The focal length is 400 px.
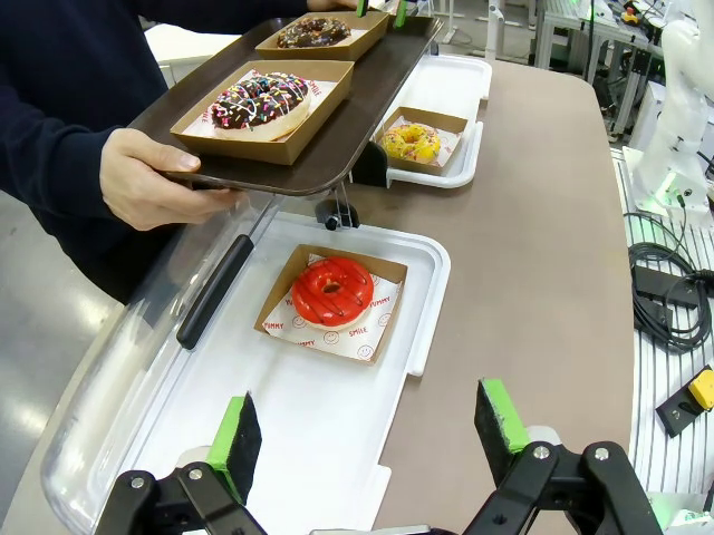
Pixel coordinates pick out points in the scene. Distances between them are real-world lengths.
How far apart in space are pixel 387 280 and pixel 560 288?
0.223m

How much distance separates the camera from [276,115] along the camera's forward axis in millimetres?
315

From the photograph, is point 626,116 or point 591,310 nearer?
point 591,310

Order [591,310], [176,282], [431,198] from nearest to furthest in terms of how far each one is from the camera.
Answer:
1. [176,282]
2. [591,310]
3. [431,198]

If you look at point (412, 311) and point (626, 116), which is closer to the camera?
point (412, 311)

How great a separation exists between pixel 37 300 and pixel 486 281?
2.281 meters

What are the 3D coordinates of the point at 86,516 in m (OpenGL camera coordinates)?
(-0.184, -0.166, -0.193)

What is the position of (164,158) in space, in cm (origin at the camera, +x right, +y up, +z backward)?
(-15.0, 9.0, -28.3)

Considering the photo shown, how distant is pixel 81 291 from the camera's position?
172.6 centimetres

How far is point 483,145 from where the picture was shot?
649 mm

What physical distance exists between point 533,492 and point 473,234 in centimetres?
48.6

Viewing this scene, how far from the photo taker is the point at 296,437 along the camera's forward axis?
1.258ft

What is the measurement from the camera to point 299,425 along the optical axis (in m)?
0.392

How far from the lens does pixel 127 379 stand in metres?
0.251

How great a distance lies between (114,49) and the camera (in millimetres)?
420

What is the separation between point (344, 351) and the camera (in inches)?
17.01

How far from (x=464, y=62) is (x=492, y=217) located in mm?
459

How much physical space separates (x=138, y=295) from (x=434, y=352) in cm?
30.9

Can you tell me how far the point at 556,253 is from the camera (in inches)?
19.78

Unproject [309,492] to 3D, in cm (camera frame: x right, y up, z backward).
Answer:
(-4.5, -21.1, -34.8)

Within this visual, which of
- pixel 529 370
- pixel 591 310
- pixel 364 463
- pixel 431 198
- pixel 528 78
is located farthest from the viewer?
pixel 528 78

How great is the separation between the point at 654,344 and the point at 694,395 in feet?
0.395

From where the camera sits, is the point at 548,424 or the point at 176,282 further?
the point at 548,424
